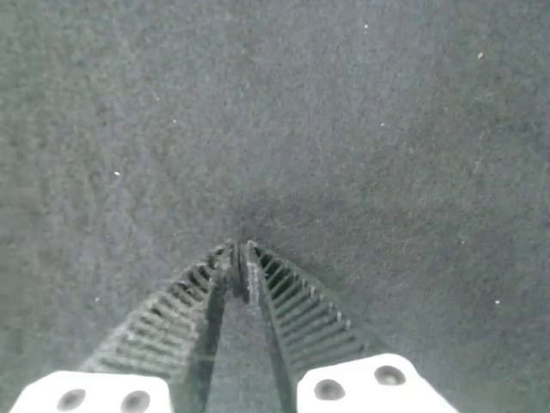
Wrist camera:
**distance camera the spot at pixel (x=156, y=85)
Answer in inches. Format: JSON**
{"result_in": 6}

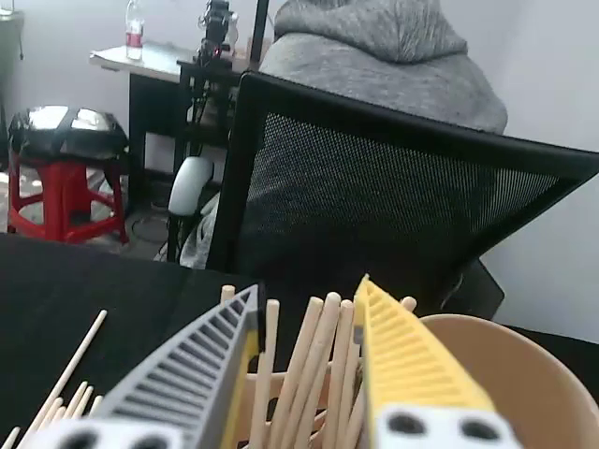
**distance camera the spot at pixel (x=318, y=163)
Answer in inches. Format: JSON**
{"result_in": 20}

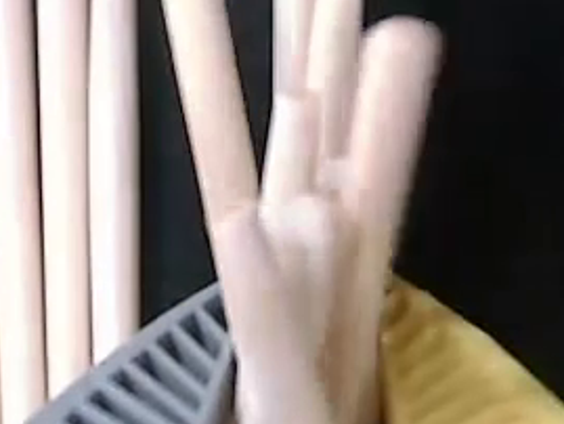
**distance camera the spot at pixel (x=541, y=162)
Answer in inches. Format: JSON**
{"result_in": 5}

